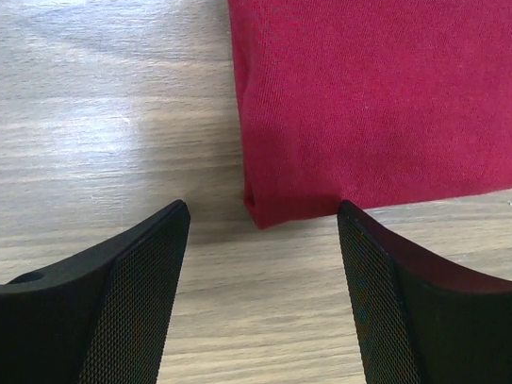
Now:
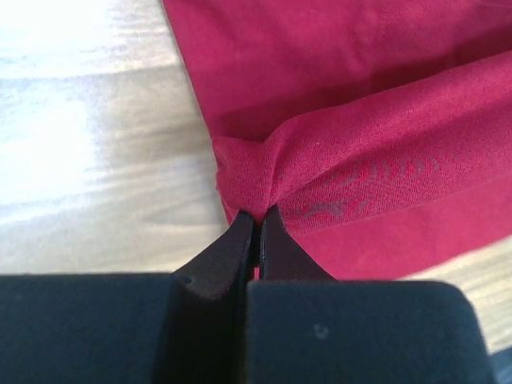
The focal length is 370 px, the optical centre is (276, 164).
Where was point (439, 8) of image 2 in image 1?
out of view
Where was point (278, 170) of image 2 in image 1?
moved
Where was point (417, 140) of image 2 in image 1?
out of view
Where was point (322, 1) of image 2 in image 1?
out of view
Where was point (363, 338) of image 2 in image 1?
on the gripper
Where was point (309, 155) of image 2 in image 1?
moved
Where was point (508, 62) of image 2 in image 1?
out of view
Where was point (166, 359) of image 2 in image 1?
on the gripper
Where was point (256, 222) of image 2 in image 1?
on the gripper
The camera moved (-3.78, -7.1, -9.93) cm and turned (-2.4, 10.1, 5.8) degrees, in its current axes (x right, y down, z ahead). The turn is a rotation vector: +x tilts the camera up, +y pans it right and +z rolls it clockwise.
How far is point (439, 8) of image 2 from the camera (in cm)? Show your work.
In image 1: out of view, so can't triangulate
Depth ≈ 20.0 cm
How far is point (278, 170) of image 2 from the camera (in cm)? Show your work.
In image 1: it moved, so can't triangulate
Depth ≈ 15.2 cm
